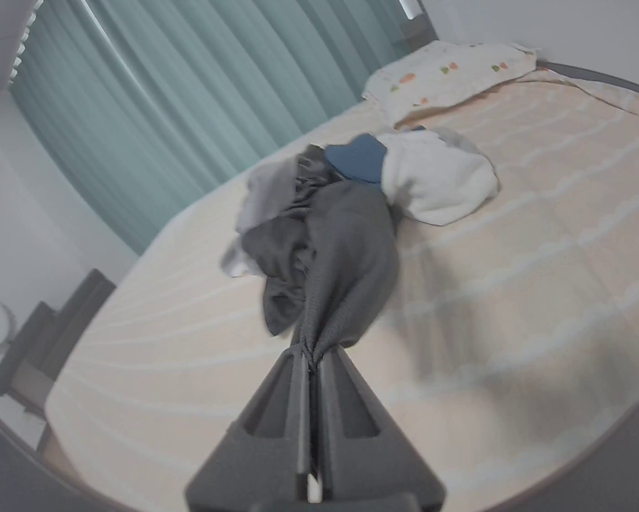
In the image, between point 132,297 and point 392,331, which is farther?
point 132,297

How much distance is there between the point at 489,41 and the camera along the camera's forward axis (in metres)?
0.451

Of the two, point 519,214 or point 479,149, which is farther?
point 479,149

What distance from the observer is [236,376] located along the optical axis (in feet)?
0.951

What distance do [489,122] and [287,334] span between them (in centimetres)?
51.0

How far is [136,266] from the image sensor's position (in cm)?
117.0

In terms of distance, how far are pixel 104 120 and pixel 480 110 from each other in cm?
241.3

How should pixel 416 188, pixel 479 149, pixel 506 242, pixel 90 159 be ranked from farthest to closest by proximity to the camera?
pixel 90 159
pixel 479 149
pixel 416 188
pixel 506 242

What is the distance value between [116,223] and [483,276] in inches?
119.81

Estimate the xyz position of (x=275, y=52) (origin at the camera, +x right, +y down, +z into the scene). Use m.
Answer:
(-0.243, -1.166, 1.059)

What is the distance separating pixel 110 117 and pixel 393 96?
2122 mm

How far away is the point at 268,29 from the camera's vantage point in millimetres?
961

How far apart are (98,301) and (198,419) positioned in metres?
2.678

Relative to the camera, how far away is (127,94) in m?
1.167

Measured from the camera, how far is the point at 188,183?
1.703 meters

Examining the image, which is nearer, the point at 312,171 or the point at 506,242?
the point at 506,242

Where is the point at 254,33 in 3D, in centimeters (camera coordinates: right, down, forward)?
(-36.6, -126.2, 97.5)

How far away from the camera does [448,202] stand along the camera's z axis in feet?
0.869

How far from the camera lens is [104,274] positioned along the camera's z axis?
2015 mm

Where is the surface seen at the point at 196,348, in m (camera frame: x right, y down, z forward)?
(-0.209, 0.164, 0.371)

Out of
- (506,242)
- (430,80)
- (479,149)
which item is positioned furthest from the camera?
(430,80)

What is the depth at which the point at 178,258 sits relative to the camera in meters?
0.774

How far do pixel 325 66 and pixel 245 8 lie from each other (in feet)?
1.956
